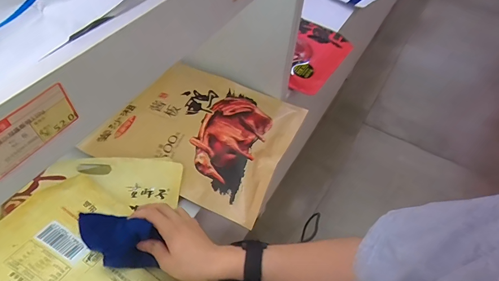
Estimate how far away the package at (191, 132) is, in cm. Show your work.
Opposite edges: (77, 146), (252, 227)
True size ≈ 41.2 cm
Apparent size = √((252 - 77)² + (227 - 146)²) = 193 px
Focal length ≈ 320 px
Distance = focal length · true size / apparent size = 320 · 41.2 / 193 = 68.3 cm
